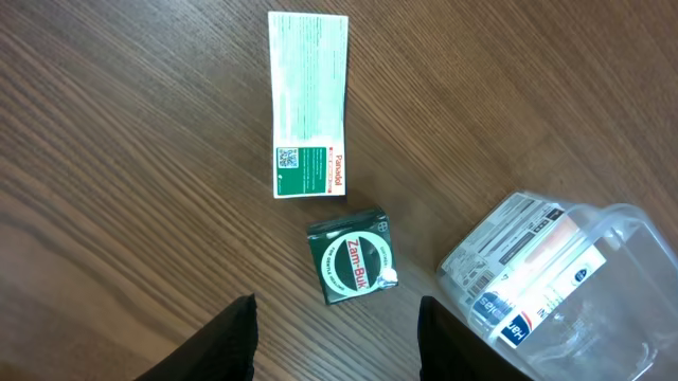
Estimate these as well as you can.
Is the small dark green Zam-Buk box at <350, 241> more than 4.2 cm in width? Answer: Yes
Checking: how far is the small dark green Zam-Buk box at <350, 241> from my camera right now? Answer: 25.7 cm
